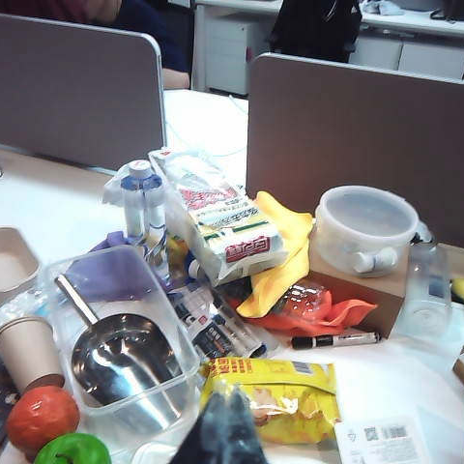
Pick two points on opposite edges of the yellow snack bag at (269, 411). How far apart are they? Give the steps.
True size ≈ 9.8 cm
Edge pixels: (268, 440), (273, 360)
Apparent size = √((273 - 268)² + (440 - 360)²) = 80 px
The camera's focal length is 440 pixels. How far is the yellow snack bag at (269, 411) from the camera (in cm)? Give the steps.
Depth = focal length × true size / apparent size = 440 × 9.8 / 80 = 53.9 cm
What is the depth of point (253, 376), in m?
0.560
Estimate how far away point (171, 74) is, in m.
1.650
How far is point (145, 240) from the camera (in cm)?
71.2
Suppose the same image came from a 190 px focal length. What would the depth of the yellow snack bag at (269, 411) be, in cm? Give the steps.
Depth = focal length × true size / apparent size = 190 × 9.8 / 80 = 23.3 cm
